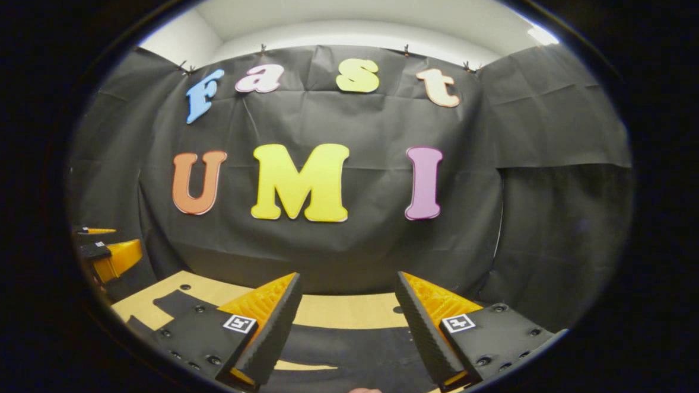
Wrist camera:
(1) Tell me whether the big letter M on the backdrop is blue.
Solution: No, the big letter M is yellow.
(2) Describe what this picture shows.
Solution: A fisheye view shows two black and orange gripper fingers over a light wooden table, with colourful letters spelling "Fast UMI" on a black cloth backdrop.
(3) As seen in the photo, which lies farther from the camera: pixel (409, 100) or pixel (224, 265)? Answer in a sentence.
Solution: From the camera's viewpoint, the farther of pixel (409, 100) and pixel (224, 265) is pixel (409, 100).
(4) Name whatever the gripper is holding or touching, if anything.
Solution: Nothing, it is empty.
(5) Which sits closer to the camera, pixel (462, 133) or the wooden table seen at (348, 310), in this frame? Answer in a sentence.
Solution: Of pixel (462, 133) and the wooden table seen at (348, 310), the shallower in depth is the wooden table seen at (348, 310).
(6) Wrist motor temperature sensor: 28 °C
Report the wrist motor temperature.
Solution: The wrist motor temperature is 28 °C.
